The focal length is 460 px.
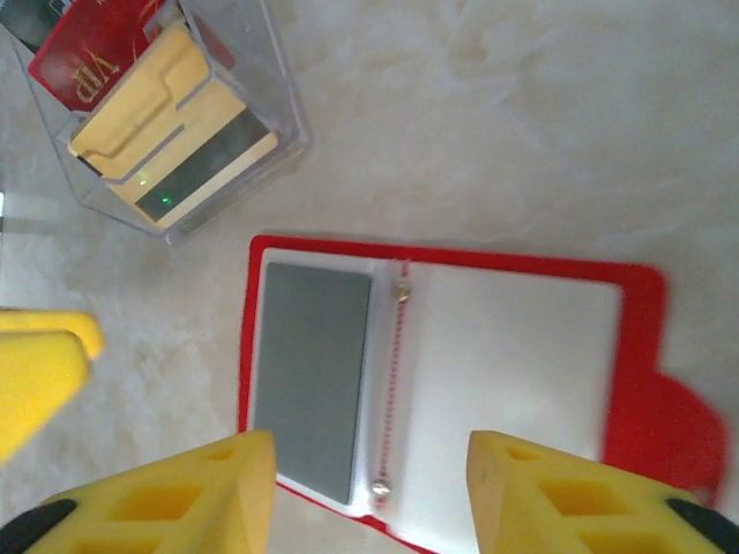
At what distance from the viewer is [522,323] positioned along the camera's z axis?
0.452ft

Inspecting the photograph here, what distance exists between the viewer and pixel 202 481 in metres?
0.069

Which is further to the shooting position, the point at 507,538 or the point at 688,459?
the point at 688,459

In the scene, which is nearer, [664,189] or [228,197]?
[664,189]

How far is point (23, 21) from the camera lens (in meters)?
0.204

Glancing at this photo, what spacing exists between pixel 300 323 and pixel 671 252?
12.6 centimetres

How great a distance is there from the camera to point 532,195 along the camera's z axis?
0.144 metres

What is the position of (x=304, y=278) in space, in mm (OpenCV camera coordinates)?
(-26, -1, 181)

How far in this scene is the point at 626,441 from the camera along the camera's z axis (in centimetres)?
12.5

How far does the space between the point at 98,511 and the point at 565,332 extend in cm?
11.9

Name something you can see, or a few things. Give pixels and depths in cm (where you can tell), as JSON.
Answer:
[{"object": "dark grey card", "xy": [312, 375], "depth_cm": 17.5}, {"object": "red card printed VIP", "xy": [81, 58], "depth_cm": 19.7}, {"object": "clear plastic box", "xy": [281, 115]}, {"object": "card holder", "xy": [508, 381], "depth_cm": 13.9}]

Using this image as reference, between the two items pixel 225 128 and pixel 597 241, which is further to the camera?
pixel 225 128

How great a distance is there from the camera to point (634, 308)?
0.126m

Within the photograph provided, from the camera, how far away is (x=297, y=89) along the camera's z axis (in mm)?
196

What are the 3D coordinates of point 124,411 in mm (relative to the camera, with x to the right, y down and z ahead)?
(-145, 76, 266)

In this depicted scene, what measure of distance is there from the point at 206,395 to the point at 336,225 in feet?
0.371

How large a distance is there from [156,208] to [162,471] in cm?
17.6

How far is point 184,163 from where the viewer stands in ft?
0.655
